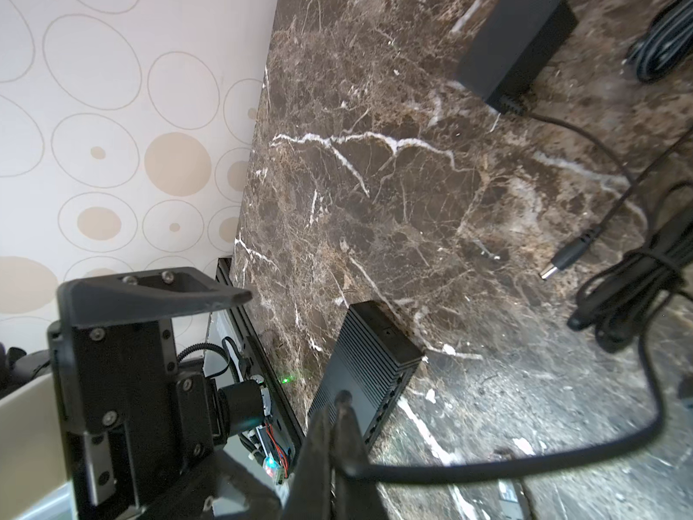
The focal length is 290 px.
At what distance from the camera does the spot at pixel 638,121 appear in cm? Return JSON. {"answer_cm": 13.9}
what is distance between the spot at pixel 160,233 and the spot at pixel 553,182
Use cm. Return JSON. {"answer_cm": 59.3}
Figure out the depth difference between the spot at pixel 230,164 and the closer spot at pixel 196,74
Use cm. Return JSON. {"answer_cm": 9.5}
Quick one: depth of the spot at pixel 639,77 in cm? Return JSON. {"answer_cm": 13.6}
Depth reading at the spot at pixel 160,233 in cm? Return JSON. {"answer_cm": 53.3}
